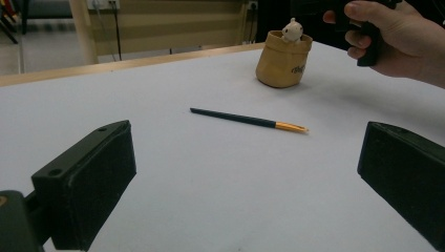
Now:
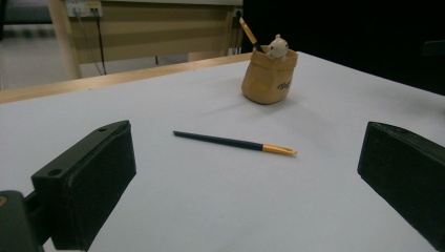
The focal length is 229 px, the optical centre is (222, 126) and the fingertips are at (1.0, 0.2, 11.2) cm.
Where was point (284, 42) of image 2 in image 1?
[299, 25]
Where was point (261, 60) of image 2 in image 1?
[276, 44]
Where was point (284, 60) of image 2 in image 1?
[299, 43]
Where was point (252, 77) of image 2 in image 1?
[266, 60]
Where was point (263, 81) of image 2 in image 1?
[278, 64]
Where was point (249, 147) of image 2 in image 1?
[262, 124]
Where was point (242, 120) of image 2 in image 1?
[256, 101]
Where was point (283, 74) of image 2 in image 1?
[297, 57]
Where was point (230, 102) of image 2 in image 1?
[244, 85]
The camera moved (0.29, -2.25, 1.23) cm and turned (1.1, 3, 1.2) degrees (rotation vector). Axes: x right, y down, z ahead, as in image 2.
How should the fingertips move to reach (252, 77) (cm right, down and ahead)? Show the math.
Same point in image 1: (266, 60)
Lens distortion: small
Without the rotation = (266, 60) rotated by (-1.1, -3, -1.2) degrees = (252, 65)
Disparity in y = 65 - 77 = -12 px
Pixels from centre = 65 - 126 = -61 px
Depth = (focal length * move down - pixels from centre * move ahead) / disparity = (229 * (-2.25) - (-61) * 1.23) / (-12) = (-515.25 - (-75.03)) / (-12) = -440.22 / (-12) = 36.7 cm
Right of the camera = (x - centre x) * depth / focal length = (252 - 222) * 36.7 / 229 = 4.8 cm
Down from the camera = (y - centre y) * depth / focal length = (77 - 126) * 36.7 / 229 = -7.9 cm
Offset = (right, down, depth) - fingertips = (4.8, -7.9, 36.7) - (1.0, 0.2, 11.2) = (3.8, -8.1, 25.5) cm
Between the fingers? no
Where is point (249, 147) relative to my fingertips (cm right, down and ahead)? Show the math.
Same point in image 1: (262, 124)
Lens distortion: small
Without the rotation = (262, 124) rotated by (-1.1, -3, -1.2) degrees = (250, 128)
Disparity in y = 128 - 147 = -19 px
Pixels from centre = 128 - 126 = 2 px
Depth = (focal length * move down - pixels from centre * move ahead) / disparity = (229 * (-2.25) - 2 * 1.23) / (-19) = (-515.25 - 2.46) / (-19) = -517.71 / (-19) = 27.2 cm
Right of the camera = (x - centre x) * depth / focal length = (249 - 222) * 27.2 / 229 = 3.2 cm
Down from the camera = (y - centre y) * depth / focal length = (147 - 126) * 27.2 / 229 = 2.5 cm
Offset = (right, down, depth) - fingertips = (3.2, 2.5, 27.2) - (1.0, 0.2, 11.2) = (2.2, 2.3, 16.0) cm
Between the fingers? no
